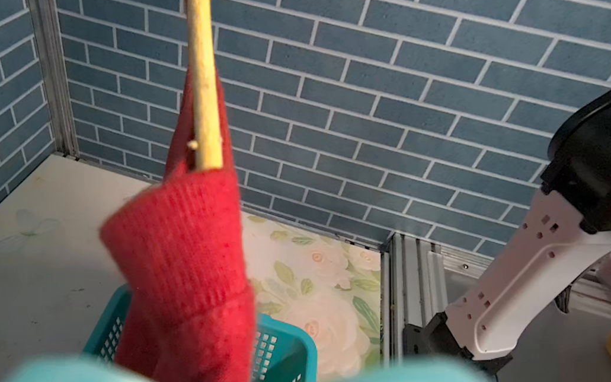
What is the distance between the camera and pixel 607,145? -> About 366 mm
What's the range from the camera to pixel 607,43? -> About 643 mm
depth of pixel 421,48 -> About 655 mm
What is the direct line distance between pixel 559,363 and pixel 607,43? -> About 453 mm
